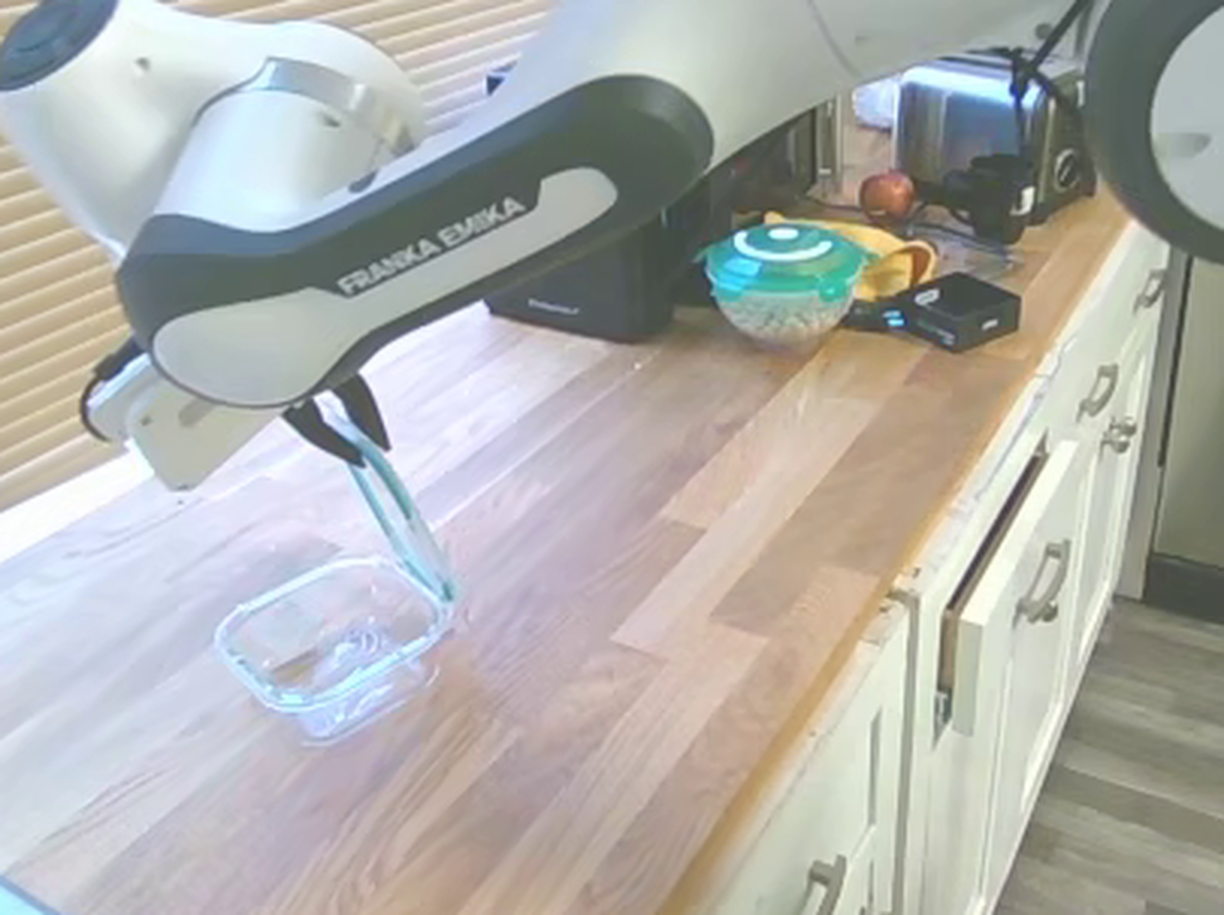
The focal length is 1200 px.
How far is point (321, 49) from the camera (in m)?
0.520
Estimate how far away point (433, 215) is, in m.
0.422
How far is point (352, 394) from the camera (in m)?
0.738
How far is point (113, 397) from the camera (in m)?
0.622
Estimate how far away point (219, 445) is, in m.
0.672
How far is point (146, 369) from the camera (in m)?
0.627
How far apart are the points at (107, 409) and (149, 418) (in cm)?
2.1
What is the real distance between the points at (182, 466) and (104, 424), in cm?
5.0
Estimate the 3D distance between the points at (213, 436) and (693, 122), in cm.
38.5
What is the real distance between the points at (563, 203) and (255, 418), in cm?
33.8
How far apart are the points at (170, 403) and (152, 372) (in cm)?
1.9
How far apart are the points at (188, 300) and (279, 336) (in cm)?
3.6
